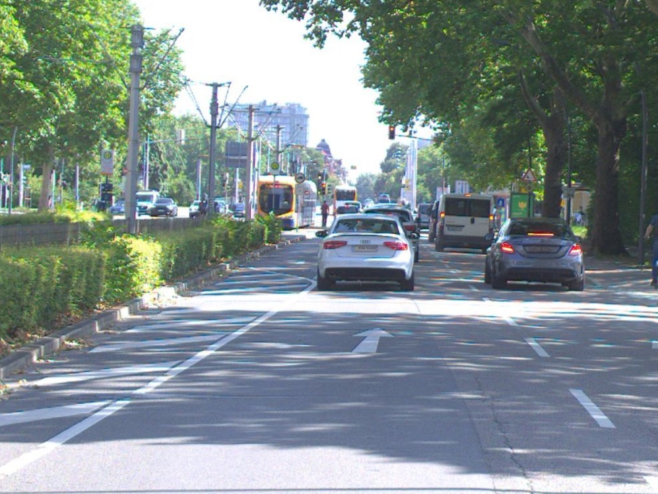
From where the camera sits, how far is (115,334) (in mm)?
27507

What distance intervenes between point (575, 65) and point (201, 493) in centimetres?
6380

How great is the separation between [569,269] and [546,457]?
1121 inches

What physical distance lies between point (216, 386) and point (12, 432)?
4.41m

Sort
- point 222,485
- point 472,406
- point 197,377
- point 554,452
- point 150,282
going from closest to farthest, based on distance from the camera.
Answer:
point 222,485 → point 554,452 → point 472,406 → point 197,377 → point 150,282

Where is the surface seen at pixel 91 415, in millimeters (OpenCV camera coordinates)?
(-1835, 1293, 17597)

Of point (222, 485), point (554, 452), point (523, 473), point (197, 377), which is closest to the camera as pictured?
point (222, 485)

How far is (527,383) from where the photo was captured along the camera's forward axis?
845 inches

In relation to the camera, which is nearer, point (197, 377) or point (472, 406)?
point (472, 406)

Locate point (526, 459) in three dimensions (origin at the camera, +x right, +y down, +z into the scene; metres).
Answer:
(1.29, 1.38, 14.74)

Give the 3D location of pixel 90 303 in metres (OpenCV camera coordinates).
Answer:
(-2.83, 0.67, 27.00)

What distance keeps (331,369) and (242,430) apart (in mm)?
6378

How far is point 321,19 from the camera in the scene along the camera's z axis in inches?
2168

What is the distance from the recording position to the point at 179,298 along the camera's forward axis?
123ft

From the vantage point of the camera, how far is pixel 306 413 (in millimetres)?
17747

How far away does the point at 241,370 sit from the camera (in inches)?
890

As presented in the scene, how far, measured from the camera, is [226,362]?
2350 centimetres

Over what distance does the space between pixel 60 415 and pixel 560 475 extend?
16.6 feet

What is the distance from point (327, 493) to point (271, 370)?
1002cm

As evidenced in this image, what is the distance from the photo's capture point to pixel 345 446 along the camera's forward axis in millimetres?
15266

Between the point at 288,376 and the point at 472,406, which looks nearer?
the point at 472,406

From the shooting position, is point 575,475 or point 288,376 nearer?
point 575,475

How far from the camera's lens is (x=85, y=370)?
74.1 feet
